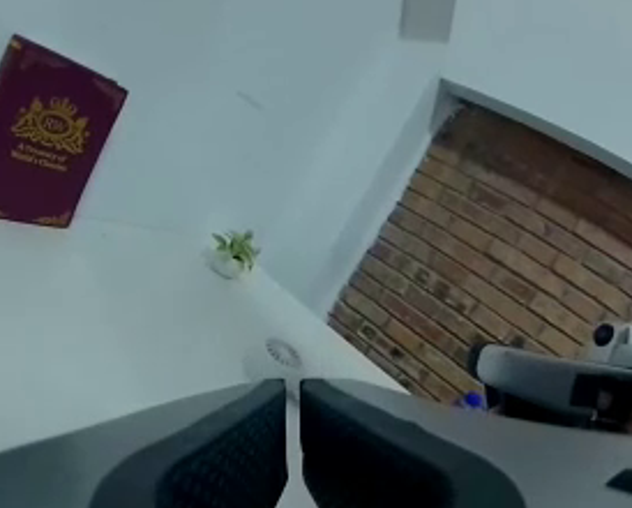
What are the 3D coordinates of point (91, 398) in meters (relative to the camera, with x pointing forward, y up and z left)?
(0.255, -0.128, 0.188)

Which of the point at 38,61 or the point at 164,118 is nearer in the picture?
the point at 38,61

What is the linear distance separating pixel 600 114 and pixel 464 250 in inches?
19.71

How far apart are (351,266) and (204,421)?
1.003 meters

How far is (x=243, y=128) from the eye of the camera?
0.643 meters

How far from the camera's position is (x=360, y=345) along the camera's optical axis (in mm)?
1071

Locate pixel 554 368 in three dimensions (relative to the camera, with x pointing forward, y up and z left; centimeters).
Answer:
(16.9, -6.4, -12.9)

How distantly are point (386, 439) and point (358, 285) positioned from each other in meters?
1.024

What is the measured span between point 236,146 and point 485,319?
0.788m

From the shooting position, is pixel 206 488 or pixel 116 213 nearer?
pixel 206 488

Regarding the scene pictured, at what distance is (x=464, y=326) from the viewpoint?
0.946 metres

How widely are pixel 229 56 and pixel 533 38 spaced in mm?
783

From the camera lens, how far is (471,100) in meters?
0.894

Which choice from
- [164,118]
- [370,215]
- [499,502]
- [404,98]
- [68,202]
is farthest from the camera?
[370,215]

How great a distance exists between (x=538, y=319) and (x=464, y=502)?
3.300ft

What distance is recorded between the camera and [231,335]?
47.9cm

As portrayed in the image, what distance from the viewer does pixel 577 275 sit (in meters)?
0.827

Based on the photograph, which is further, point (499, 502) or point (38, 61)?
point (38, 61)

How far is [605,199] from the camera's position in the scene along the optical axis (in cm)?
79.8

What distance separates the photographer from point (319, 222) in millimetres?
929

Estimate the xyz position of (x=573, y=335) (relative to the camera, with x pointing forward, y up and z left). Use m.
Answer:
(0.822, -0.229, -0.680)

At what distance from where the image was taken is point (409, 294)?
1.018 metres

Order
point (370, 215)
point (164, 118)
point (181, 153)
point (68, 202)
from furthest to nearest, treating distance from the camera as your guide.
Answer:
point (370, 215) > point (181, 153) > point (164, 118) > point (68, 202)
